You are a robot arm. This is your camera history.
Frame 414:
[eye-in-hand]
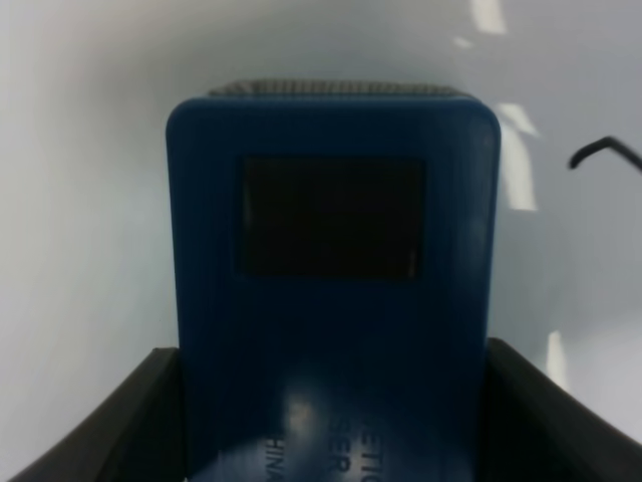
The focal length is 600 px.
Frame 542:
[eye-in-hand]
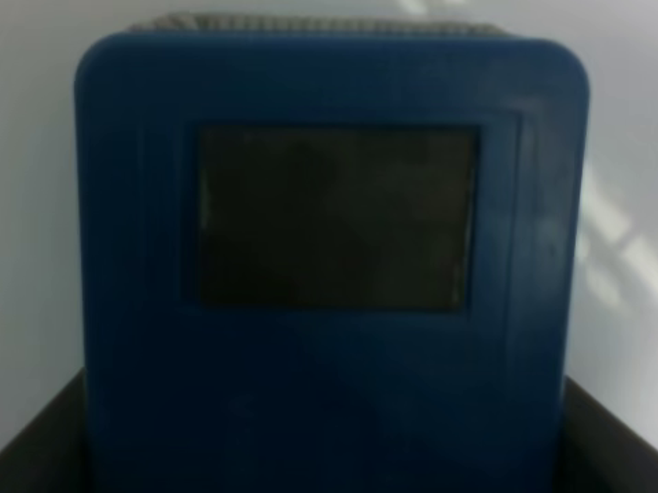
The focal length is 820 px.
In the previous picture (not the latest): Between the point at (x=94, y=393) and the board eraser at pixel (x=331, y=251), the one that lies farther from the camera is the point at (x=94, y=393).
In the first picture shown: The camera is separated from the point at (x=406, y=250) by 9.6 cm.
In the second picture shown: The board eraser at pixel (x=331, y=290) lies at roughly 9.3 cm from the camera.
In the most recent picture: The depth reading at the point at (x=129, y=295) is 9.2 cm.
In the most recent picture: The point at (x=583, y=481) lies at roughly 9.4 cm from the camera.
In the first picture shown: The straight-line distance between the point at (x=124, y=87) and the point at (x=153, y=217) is 2.8 cm.
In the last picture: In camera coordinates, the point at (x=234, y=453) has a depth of 9.5 cm.
